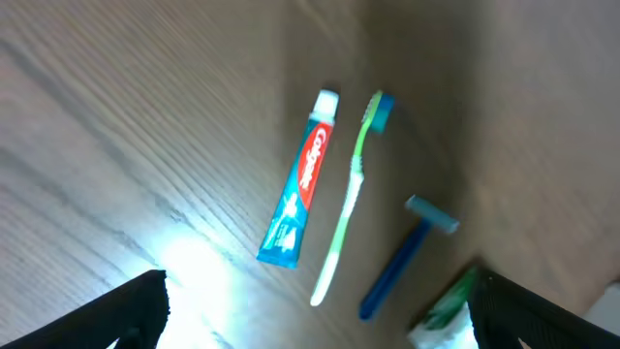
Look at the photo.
### Let me know the depth of the surface at (602, 215). I need it in millimetres.
308 mm

### Estimate the camera's range to the surface at (140, 324). I need it in millimetres.
82 mm

### Estimate the true distance between the surface at (240, 316) and the surface at (219, 222). I need it in millimetres.
83 mm

